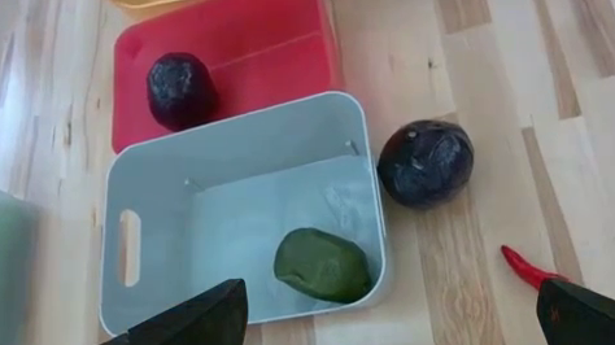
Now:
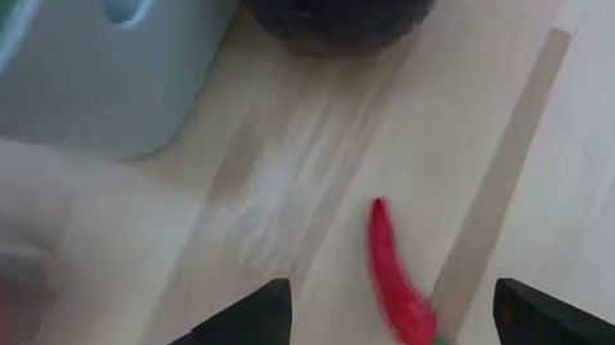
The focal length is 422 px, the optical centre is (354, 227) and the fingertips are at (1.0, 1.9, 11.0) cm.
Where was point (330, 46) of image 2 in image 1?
[434, 201]
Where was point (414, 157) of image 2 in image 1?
[504, 219]
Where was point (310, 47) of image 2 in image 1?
[426, 206]
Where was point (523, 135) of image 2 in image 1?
[544, 180]
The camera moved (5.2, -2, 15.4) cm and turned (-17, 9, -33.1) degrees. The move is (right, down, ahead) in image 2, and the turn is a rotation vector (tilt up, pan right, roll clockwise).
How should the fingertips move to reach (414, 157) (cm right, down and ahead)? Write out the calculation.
Match in image 1: (504, 219)
Lens distortion: small
Without the rotation = (504, 219) rotated by (17, -9, 33.1) degrees = (454, 164)
Parallax in x = 454 - 414 = 40 px
Pixels from centre = 454 - 354 = 100 px
Depth = (focal length · move right - pixels from centre · move ahead) / parallax = (422 · 5.2 - 100 · 15.4) / 40 = (2194.4 - 1540) / 40 = 654.4 / 40 = 16.4 cm
Right of the camera = (x - centre x) · depth / focal length = (414 - 354) · 16.4 / 422 = 2.3 cm
Down from the camera = (y - centre y) · depth / focal length = (157 - 227) · 16.4 / 422 = -2.7 cm
Offset = (right, down, depth) - fingertips = (2.3, -2.7, 16.4) - (1.0, 1.9, 11.0) = (1.3, -4.6, 5.4) cm
Between the fingers? no
